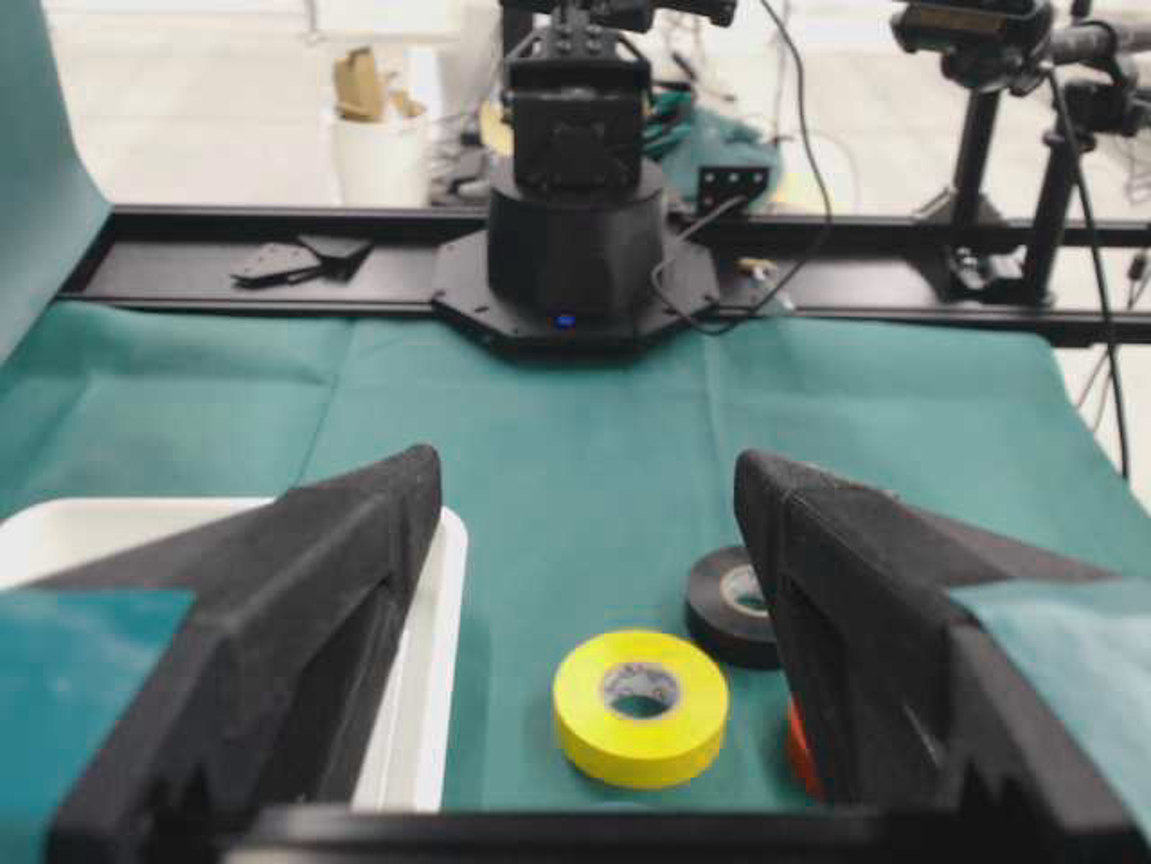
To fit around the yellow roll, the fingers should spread 2.8in.
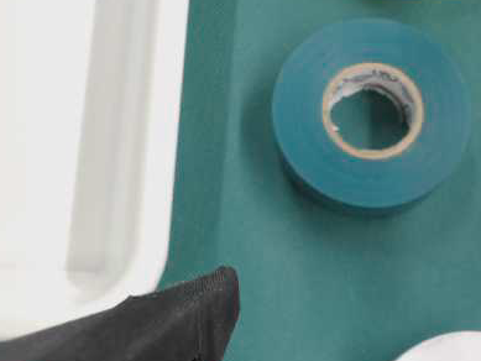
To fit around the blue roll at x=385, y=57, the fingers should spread 2.8in.
